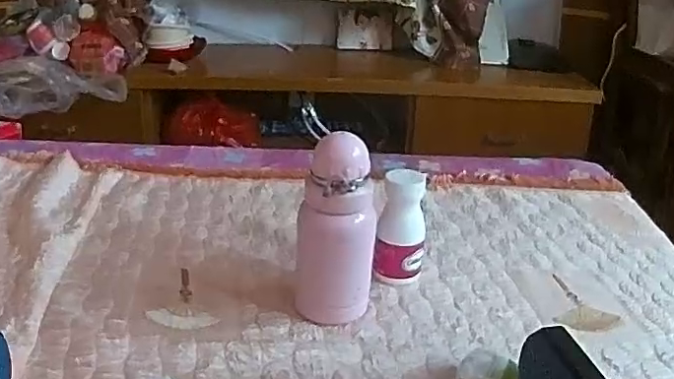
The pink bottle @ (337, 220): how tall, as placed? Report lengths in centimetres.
15.7
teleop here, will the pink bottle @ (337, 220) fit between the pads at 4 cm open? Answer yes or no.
no
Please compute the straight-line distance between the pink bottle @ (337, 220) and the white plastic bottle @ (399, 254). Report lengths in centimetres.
11.6
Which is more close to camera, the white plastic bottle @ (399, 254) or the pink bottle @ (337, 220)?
pink bottle
